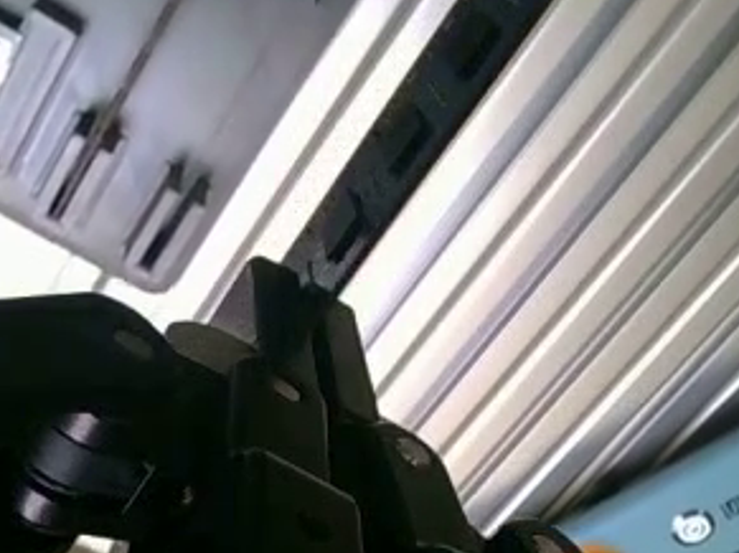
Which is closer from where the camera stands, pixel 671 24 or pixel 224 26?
pixel 224 26

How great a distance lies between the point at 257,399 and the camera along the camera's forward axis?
0.111 meters

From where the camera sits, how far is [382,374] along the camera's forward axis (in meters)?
0.406

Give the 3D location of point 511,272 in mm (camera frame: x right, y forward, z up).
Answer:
(53, 394, 1)

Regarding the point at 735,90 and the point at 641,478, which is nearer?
the point at 735,90

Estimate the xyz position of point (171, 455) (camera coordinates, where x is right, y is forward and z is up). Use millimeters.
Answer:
(-21, 106, -19)

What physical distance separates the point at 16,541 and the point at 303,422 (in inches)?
1.32

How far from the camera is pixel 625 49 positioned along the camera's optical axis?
14.38 inches

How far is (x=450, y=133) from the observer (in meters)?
0.143

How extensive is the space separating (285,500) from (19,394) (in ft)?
0.088

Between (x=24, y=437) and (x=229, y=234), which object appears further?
(x=229, y=234)

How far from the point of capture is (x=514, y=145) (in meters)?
0.374

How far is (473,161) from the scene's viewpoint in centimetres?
37.4

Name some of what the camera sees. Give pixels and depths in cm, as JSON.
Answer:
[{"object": "ram", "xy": [455, 57], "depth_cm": 14.8}]

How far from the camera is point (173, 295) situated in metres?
0.380

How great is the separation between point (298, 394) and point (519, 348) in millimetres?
297

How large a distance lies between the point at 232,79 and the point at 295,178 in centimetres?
4.4

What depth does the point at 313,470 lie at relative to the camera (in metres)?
0.102
